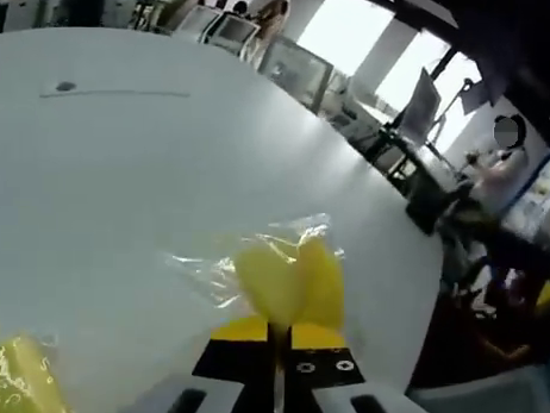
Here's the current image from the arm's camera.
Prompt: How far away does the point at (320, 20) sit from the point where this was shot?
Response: 297.7 centimeters

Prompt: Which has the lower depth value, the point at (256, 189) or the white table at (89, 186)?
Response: the white table at (89, 186)

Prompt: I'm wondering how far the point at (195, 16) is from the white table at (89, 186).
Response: 213.4 centimeters

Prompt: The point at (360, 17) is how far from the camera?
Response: 261.9 centimeters

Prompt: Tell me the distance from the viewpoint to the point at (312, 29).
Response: 308.9 centimeters

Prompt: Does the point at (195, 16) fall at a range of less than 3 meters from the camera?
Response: yes

